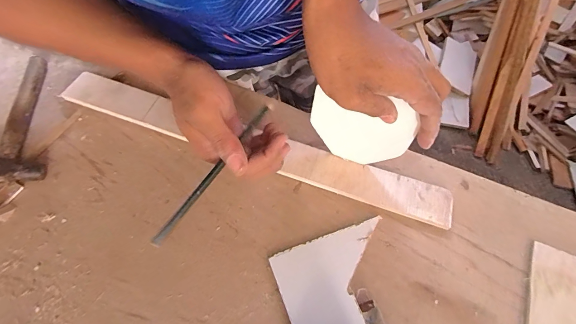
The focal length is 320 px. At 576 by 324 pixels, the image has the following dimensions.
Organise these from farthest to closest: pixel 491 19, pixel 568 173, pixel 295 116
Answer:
1. pixel 491 19
2. pixel 568 173
3. pixel 295 116

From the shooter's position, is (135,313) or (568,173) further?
(568,173)

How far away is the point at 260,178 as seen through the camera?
0.38 metres

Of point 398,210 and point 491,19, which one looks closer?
point 398,210

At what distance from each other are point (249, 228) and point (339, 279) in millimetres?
105

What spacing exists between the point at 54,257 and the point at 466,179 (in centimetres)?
45.9

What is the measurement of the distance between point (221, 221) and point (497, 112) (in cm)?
144.8

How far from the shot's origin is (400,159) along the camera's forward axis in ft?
1.30

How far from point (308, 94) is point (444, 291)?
320mm

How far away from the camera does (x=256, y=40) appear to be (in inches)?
14.26

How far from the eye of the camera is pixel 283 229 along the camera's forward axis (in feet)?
1.14

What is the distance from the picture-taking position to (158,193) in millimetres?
366

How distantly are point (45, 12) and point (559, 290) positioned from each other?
568mm

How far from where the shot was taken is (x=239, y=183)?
1.220 feet

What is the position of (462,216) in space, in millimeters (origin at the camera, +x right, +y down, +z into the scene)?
(195, 62, 364)

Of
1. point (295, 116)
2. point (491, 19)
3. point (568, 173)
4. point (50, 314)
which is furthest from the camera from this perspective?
point (491, 19)

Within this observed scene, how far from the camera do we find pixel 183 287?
1.017 ft

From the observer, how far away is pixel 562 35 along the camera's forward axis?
66.01 inches

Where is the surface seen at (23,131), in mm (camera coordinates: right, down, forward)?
(-306, -35, 375)

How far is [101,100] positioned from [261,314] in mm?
323

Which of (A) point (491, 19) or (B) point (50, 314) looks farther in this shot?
(A) point (491, 19)

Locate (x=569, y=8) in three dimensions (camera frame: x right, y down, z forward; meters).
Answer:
(1.470, -0.800, 1.690)

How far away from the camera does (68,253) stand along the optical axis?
0.32 metres
